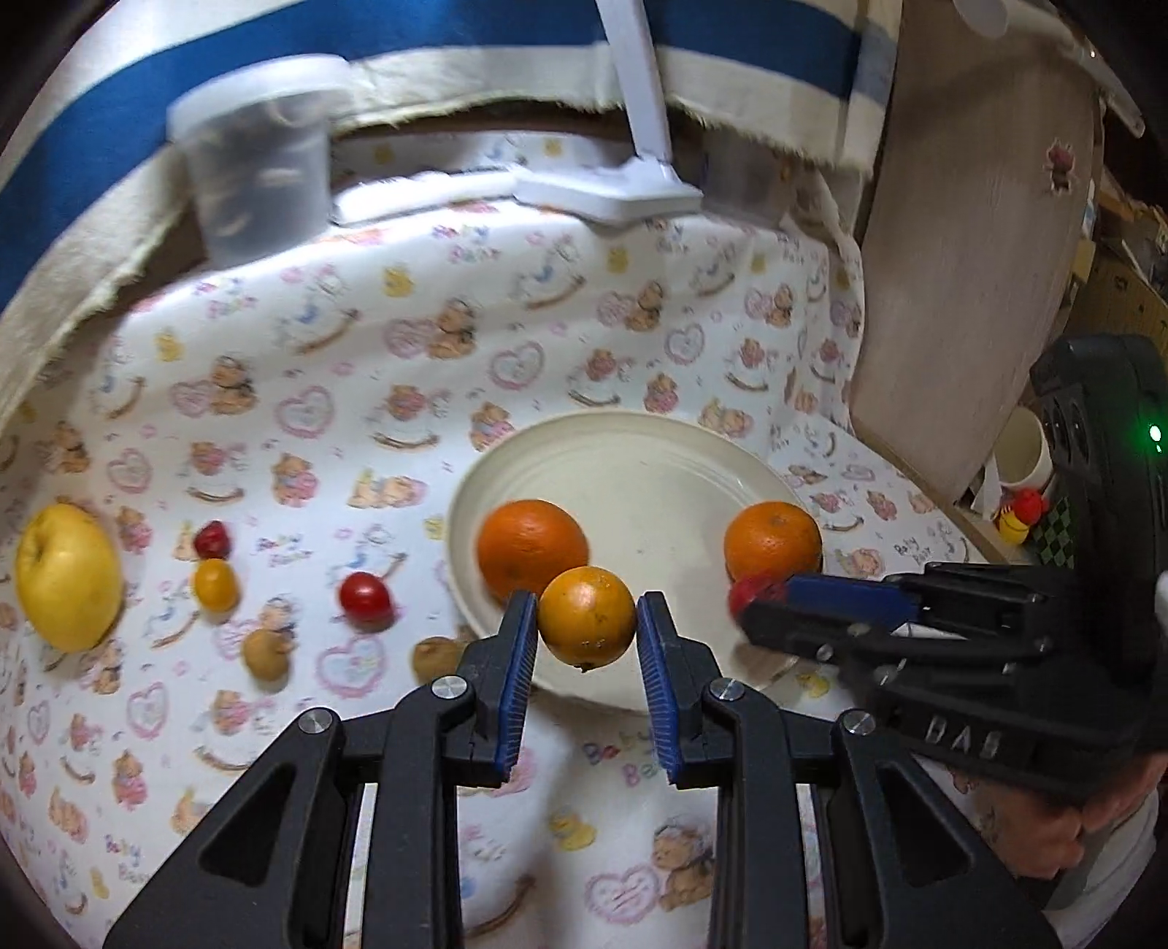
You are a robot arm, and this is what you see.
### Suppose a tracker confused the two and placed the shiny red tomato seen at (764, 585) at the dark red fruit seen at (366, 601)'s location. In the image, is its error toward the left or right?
left

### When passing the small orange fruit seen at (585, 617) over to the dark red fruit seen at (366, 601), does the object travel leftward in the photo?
yes

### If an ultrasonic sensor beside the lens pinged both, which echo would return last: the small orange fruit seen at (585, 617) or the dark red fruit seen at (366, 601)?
the dark red fruit

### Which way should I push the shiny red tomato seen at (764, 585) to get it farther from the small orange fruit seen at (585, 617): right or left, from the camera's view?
right

